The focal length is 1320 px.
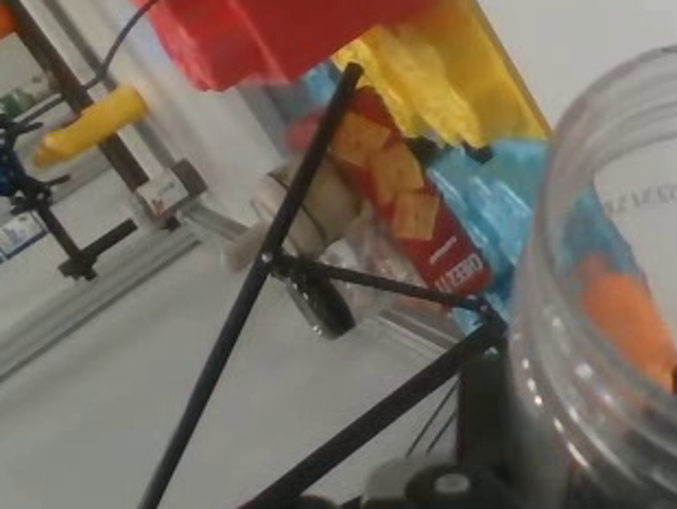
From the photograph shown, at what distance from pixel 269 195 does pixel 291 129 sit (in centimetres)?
9.8

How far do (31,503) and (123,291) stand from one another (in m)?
0.679

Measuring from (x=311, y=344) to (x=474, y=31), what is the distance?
3.910ft

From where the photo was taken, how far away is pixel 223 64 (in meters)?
0.949

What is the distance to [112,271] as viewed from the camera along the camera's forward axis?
305.2 cm

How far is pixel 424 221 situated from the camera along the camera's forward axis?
120.7cm

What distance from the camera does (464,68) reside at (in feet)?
3.275

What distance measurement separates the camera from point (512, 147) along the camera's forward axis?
3.504 ft

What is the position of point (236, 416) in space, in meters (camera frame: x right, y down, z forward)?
(-0.155, 0.249, 2.088)

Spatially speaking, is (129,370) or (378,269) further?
(129,370)

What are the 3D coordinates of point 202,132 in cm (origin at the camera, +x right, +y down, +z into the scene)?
(-19.3, -17.5, 190.6)

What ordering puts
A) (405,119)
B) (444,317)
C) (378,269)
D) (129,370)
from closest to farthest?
(405,119) < (378,269) < (444,317) < (129,370)

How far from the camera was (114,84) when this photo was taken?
2390 mm

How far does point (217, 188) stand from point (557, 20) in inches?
60.58

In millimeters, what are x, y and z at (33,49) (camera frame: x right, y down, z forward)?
(-565, -386, 2535)

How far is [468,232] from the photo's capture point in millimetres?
1204

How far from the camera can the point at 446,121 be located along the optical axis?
42.06 inches

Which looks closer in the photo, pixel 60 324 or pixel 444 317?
pixel 444 317

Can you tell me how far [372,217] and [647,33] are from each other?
67.3cm

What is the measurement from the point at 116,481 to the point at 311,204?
50.68 inches

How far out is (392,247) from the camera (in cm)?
122.5

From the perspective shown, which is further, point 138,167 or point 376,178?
point 138,167

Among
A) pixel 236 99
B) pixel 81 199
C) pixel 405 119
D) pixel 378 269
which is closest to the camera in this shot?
pixel 405 119
